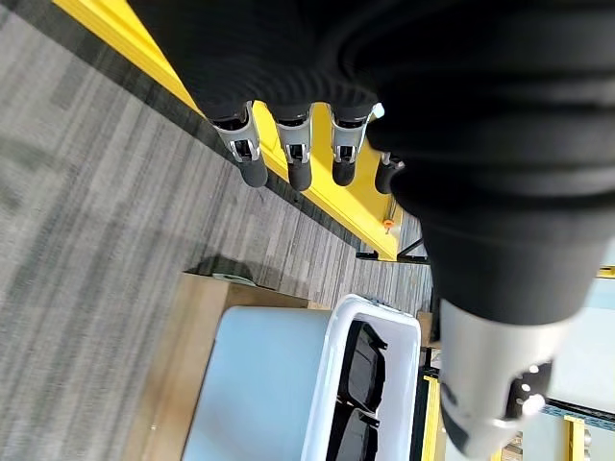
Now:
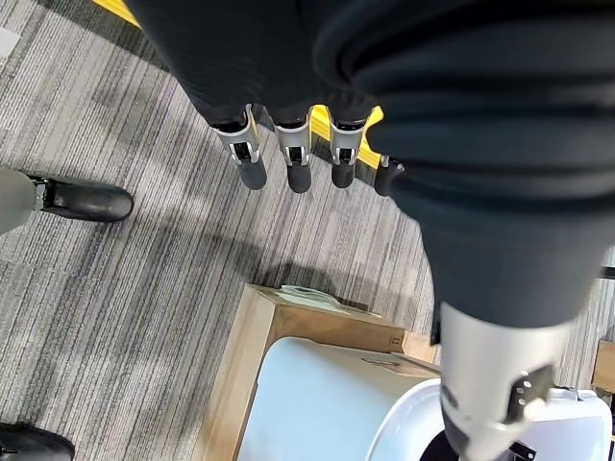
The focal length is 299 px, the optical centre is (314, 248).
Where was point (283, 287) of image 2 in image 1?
[214, 275]
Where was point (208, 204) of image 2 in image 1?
[152, 203]
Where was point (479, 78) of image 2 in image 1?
on the gripper
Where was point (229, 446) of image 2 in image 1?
[191, 392]
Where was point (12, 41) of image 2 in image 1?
out of view
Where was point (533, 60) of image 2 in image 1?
on the gripper
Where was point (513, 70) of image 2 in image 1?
on the gripper
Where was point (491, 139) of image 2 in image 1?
on the gripper
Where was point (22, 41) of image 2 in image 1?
out of view
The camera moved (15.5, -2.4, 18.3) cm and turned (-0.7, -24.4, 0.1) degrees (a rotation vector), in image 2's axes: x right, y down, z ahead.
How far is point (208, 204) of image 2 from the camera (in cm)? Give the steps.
Match in image 1: (152, 203)
Lens distortion: small
With the camera's turn undone = (152, 203) rotated by (0.7, 24.4, -0.1) degrees = (293, 205)
Shift in x = 293 - 208 = 85 px
Pixels from centre = 293 - 314 = -21 px
Depth = (focal length * move right - pixels from centre * move ahead) / shift = (299 * 15.5 - (-21) * 18.3) / 85 = (4634.5 - (-384.3)) / 85 = 5018.8 / 85 = 59.0 cm
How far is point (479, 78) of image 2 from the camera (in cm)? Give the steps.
Match in image 1: it moves with the camera, so can't triangulate
Estimated depth: about 4.5 cm
